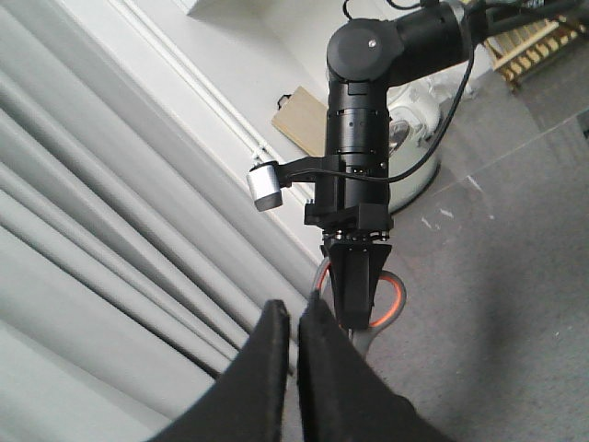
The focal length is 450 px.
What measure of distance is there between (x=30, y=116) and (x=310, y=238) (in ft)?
2.192

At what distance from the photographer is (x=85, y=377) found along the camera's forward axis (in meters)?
0.640

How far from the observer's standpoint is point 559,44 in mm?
1158

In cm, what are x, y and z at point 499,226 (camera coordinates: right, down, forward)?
(35.7, 4.2, 80.0)

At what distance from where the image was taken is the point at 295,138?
49.46 inches

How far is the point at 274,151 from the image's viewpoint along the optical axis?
1.165 meters

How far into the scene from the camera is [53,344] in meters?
0.661

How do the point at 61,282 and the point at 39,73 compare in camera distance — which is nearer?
the point at 61,282

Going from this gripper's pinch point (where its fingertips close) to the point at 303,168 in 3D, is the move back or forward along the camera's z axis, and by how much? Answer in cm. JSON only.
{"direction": "forward", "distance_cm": 25.6}

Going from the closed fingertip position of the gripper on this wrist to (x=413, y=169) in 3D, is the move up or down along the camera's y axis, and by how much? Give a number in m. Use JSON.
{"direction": "up", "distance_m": 0.062}

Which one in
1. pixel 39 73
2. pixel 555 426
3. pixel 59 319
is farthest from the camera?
pixel 39 73

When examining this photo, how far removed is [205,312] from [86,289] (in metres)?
0.233

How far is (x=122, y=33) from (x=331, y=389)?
3.521ft

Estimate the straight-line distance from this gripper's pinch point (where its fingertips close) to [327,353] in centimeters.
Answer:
3.2

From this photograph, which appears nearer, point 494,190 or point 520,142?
point 494,190

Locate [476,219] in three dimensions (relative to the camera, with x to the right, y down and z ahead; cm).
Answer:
(34.3, 3.2, 86.3)

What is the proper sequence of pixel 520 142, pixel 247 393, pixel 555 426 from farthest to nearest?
pixel 520 142
pixel 555 426
pixel 247 393

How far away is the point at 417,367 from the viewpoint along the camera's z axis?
685 millimetres

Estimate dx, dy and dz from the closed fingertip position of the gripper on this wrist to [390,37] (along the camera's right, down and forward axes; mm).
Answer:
(79, -168, 257)

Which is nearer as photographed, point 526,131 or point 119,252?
point 119,252

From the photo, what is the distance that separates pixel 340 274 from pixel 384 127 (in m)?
0.125

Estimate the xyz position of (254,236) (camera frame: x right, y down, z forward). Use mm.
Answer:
(-95, 78, 1056)

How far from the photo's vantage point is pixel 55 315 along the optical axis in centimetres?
67.5

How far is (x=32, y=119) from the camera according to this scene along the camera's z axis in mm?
767

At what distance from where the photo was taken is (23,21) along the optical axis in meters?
0.840

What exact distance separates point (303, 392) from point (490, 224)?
0.803m

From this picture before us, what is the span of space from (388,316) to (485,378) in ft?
1.078
